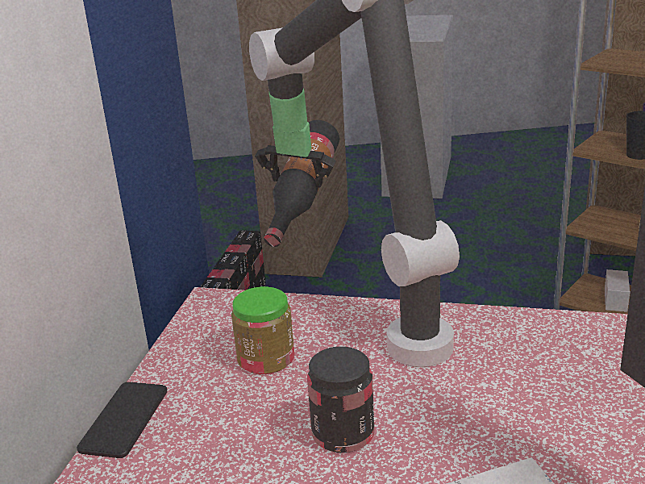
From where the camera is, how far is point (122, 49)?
2.032 meters

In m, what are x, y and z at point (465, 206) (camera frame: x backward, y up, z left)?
(-3.344, 0.153, -0.609)

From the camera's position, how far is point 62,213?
117.8cm

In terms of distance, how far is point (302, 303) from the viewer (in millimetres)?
1318

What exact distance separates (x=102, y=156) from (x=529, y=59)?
10.402 feet

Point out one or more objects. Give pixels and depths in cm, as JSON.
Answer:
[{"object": "bottle", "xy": [299, 182], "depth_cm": 141.3}]

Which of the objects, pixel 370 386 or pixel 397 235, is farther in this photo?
pixel 397 235

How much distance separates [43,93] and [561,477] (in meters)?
0.856

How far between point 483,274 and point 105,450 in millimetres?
2001

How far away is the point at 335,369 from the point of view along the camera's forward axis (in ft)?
3.139

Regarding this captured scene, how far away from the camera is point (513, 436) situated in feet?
3.265

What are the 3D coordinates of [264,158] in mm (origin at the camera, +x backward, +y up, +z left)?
(-1444, 153, 106)

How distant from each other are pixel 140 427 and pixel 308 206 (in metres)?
0.541

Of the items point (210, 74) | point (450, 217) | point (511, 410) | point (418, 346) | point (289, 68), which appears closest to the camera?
point (511, 410)

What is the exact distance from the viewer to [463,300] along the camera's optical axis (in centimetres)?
266.0

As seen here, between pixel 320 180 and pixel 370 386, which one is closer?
pixel 370 386

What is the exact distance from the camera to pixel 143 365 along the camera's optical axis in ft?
3.886

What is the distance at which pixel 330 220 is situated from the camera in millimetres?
2949
